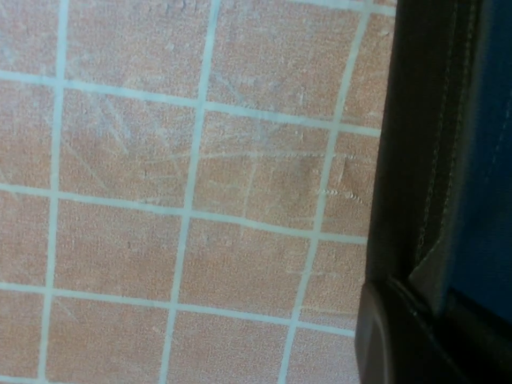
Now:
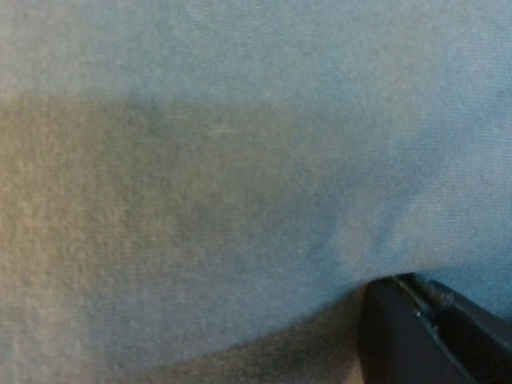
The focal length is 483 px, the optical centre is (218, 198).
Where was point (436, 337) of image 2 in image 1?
on the gripper
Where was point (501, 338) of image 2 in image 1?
on the gripper
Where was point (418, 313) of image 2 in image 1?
on the gripper
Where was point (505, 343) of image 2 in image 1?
on the gripper
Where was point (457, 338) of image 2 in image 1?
on the gripper
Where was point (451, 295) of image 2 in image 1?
on the gripper
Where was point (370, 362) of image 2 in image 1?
on the gripper
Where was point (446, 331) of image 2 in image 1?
on the gripper
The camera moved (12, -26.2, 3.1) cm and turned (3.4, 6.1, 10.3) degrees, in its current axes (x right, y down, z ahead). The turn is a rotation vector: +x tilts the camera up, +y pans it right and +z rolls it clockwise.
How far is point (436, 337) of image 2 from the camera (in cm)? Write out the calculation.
In image 1: it moves with the camera, so can't triangulate
Depth by eye: about 9.3 cm
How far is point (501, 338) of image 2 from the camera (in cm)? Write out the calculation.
In image 1: it moves with the camera, so can't triangulate
Depth by eye: about 8.6 cm
